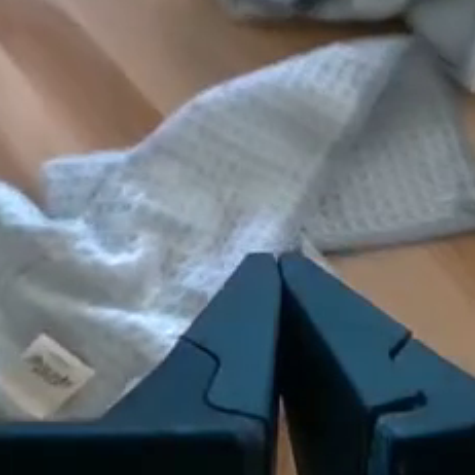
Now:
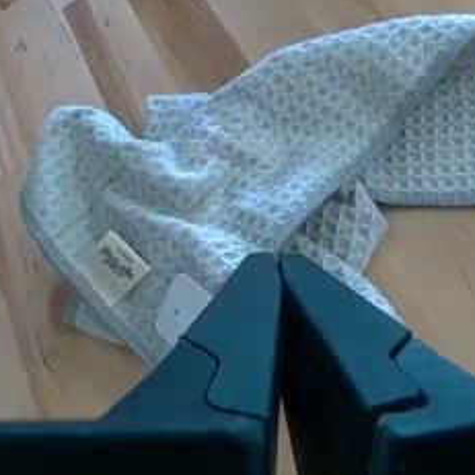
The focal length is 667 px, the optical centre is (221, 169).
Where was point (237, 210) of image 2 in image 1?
[184, 290]
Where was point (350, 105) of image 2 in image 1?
[283, 151]
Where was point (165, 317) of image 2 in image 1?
hidden
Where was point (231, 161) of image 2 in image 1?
[163, 232]
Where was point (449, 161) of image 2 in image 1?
[388, 194]
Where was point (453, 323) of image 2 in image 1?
hidden
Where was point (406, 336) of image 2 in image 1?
on the gripper
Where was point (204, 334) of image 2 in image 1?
on the gripper
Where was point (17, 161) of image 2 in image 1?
out of view
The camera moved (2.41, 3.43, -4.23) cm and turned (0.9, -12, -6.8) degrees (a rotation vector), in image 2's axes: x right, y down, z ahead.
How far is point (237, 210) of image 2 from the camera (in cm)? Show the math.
Match in image 1: (184, 290)
Lens distortion: small
Without the rotation = (184, 290) rotated by (-0.9, 12, 6.8) degrees = (309, 305)
Disparity in y = 305 − 210 = 95 px
Pixels from centre = 305 − 169 = 136 px
Depth = (focal length × move down − pixels from centre × move ahead) ÷ disparity = (667 × 3.43 − 136 × (-4.23)) ÷ 95 = (2287.81 − (-575.28)) ÷ 95 = 2863.09 ÷ 95 = 30.1 cm
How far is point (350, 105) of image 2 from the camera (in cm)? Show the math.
Match in image 1: (283, 151)
Lens distortion: small
Without the rotation = (283, 151) rotated by (-0.9, 12, 6.8) degrees = (430, 177)
Disparity in x = 430 − 350 = 80 px
Pixels from centre = 430 − 221 = 209 px
Depth = (focal length × move right − pixels from centre × move ahead) ÷ disparity = (667 × 2.41 − 209 × (-4.23)) ÷ 80 = (1607.47 − (-884.07)) ÷ 80 = 2491.54 ÷ 80 = 31.1 cm
